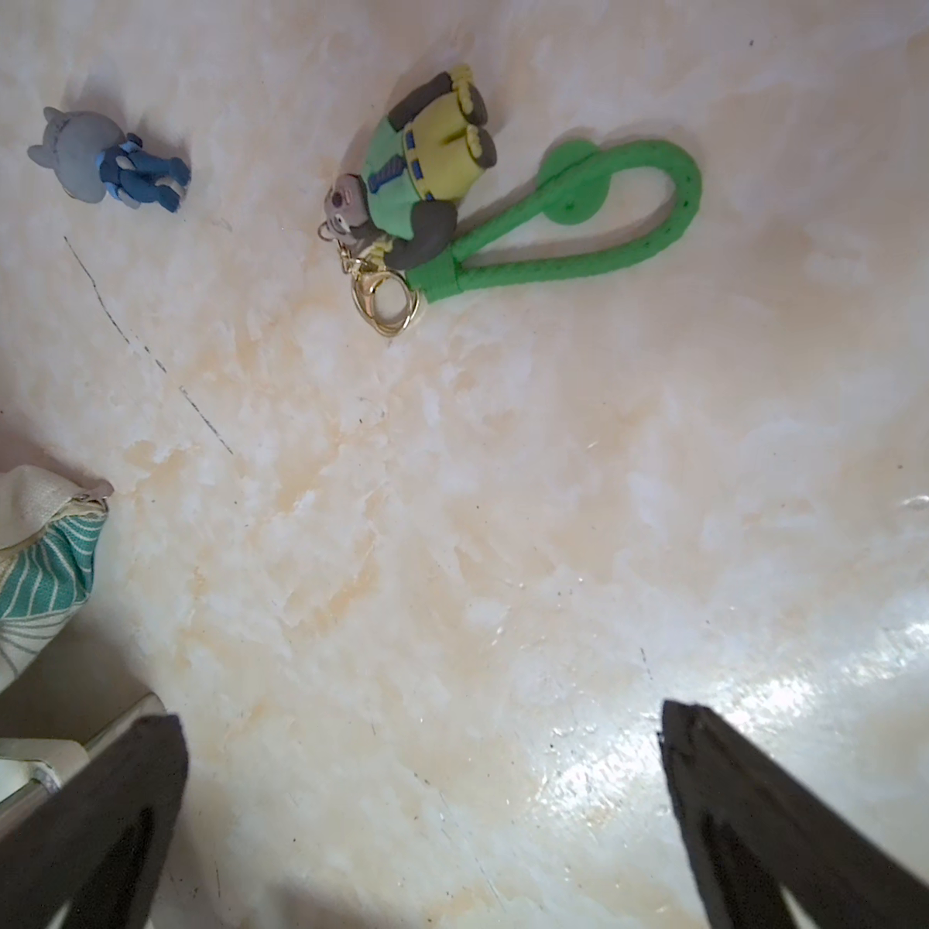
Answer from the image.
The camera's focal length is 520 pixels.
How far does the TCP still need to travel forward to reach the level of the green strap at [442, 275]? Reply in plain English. To be level with the green strap at [442, 275], the gripper must still advance 12.7 cm.
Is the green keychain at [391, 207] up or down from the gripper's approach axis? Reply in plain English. To aim directly at the green keychain at [391, 207], the end effector must shift, in its own frame, up.
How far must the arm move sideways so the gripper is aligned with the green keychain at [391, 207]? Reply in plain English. The off-center distance of the green keychain at [391, 207] from the gripper centerline is 1.1 cm left.
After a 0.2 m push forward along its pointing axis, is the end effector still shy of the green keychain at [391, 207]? no
